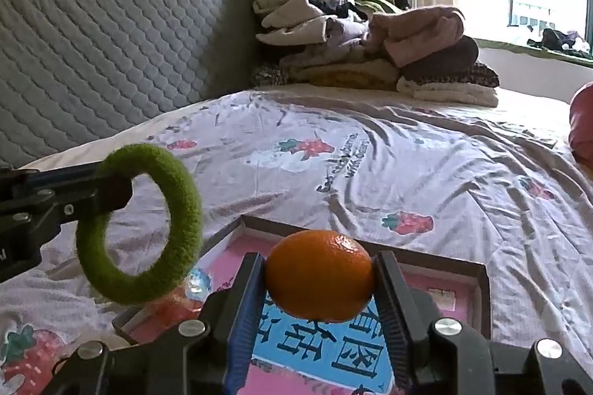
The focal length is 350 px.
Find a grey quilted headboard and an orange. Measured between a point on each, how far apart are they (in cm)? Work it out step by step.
Grey quilted headboard: pixel (64, 42), depth ≈ 64.3 cm
Orange: pixel (319, 275), depth ≈ 10.7 cm
Difference across the image ≈ 72.5 cm
Depth difference = 64.3 − 10.7 = 53.6 cm
Total distance = √(difference across the image² + depth difference²) = √(72.5² + 53.6²) = 90.2 cm
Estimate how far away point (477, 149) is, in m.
0.697
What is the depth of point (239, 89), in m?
1.342
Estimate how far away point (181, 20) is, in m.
1.033
